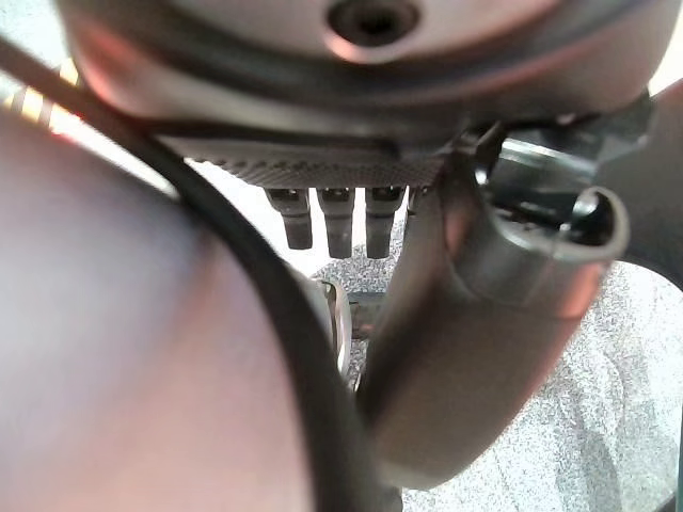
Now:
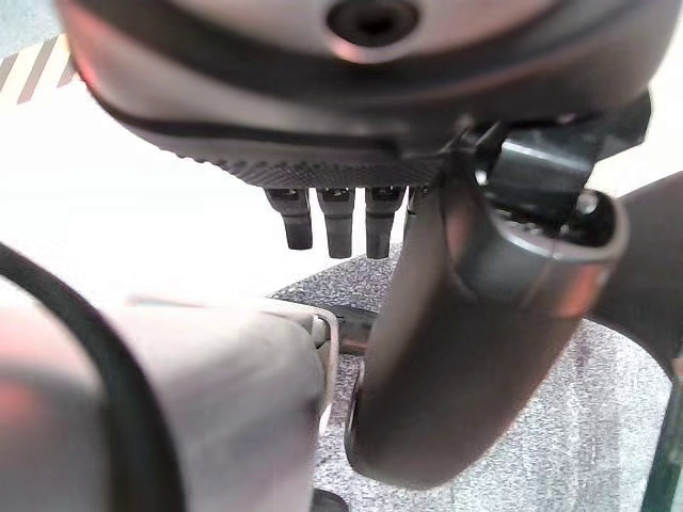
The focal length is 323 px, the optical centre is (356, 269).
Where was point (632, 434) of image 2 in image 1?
[659, 364]
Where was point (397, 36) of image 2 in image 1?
on the gripper
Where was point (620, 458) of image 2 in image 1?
[652, 389]
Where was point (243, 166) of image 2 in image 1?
on the gripper
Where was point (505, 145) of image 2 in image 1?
on the gripper
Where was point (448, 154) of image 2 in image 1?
on the gripper
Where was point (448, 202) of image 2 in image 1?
on the gripper
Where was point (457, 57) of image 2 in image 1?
on the gripper
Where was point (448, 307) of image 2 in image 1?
on the gripper
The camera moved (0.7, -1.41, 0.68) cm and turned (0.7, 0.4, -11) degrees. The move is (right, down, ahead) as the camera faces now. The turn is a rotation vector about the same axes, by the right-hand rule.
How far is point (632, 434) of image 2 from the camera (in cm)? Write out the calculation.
Match in image 1: (659, 364)
Lens distortion: small
With the camera's turn undone = (659, 364) rotated by (-0.7, -0.4, 11) degrees = (632, 424)
Shift in y = 424 - 434 = -10 px
Pixels from centre = 424 - 269 = 155 px
Depth = (focal length × move down - pixels from centre × move ahead) / shift = (323 × (-1.41) - 155 × 0.68) / (-10) = (-455.43 - 105.4) / (-10) = -560.83 / (-10) = 56.1 cm
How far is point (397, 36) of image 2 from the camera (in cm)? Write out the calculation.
Match in image 1: it moves with the camera, so can't triangulate
Depth ≈ 4.6 cm
